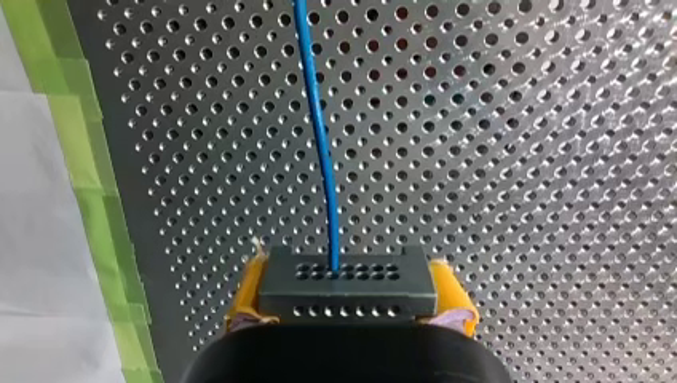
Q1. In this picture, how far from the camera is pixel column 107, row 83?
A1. approx. 36.6 cm

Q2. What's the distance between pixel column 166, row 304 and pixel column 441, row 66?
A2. approx. 33.6 cm

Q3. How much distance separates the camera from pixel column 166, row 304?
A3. approx. 47.0 cm

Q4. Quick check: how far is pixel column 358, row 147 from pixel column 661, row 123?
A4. approx. 21.9 cm

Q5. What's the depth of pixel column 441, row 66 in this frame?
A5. approx. 33.9 cm

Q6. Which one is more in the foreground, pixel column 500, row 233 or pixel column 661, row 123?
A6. pixel column 661, row 123

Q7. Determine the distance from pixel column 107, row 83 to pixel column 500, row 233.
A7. approx. 33.3 cm

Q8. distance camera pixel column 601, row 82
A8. approx. 33.6 cm

